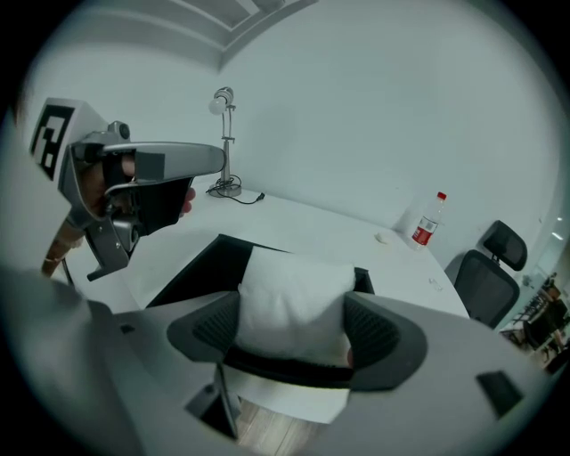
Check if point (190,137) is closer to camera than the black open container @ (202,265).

no

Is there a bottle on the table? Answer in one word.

Yes

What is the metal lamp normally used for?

It is normally used to light up a desk or work area.

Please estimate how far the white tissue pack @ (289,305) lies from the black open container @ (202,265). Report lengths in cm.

12.0

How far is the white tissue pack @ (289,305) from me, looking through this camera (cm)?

7.8

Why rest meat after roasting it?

Resting lets the juices settle back through the meat so it stays moist when cut.

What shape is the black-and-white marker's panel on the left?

The marker is roughly square.

